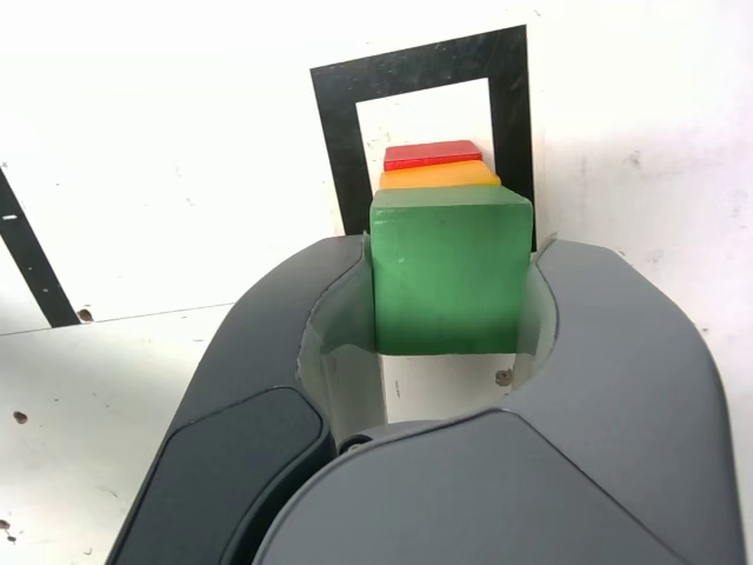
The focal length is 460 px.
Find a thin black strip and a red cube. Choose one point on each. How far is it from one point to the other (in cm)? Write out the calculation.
Thin black strip: at (30, 253), depth ≈ 25.7 cm
Red cube: at (431, 153), depth ≈ 19.3 cm
Difference across the image ≈ 22.2 cm
Depth difference = 25.7 - 19.3 = 6.4 cm
Total distance = sqrt(difference across the image^2 + depth difference^2) = sqrt(22.2^2 + 6.4^2) = 23.1 cm
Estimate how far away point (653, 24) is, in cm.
19.5
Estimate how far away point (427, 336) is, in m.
0.11
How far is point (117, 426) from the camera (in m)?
0.31
